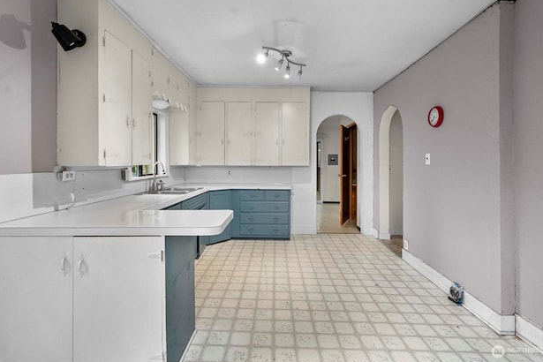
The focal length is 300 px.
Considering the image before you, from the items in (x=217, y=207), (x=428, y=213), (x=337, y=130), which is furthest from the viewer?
(x=337, y=130)

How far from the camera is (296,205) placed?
17.7ft

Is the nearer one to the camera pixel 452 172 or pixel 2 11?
pixel 2 11

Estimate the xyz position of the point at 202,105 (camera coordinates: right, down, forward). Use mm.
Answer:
(-1156, -1269, 5054)

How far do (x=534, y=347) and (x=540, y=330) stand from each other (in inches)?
5.1

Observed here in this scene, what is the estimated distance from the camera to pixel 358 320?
8.03 ft

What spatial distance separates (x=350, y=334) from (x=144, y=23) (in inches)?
126

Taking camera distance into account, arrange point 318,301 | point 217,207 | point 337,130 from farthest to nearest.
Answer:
point 337,130
point 217,207
point 318,301

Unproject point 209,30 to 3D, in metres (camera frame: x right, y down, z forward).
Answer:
(-0.60, -1.46, 2.90)

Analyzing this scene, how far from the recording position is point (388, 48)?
10.8ft

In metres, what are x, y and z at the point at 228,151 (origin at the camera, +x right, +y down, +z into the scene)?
(-0.73, -0.50, 5.08)

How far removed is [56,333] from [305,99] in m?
4.39

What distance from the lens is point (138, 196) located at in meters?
3.27

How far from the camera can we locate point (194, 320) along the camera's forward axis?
229 cm

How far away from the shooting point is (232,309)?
8.62 feet

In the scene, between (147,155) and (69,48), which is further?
(147,155)

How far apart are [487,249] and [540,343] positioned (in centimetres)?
67

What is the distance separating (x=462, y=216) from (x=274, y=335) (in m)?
1.97

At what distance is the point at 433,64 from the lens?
10.6 feet

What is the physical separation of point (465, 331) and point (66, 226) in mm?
2823

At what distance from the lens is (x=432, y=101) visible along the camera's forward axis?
3.24 metres

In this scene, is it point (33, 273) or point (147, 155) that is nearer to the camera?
point (33, 273)

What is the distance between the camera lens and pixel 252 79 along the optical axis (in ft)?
15.2
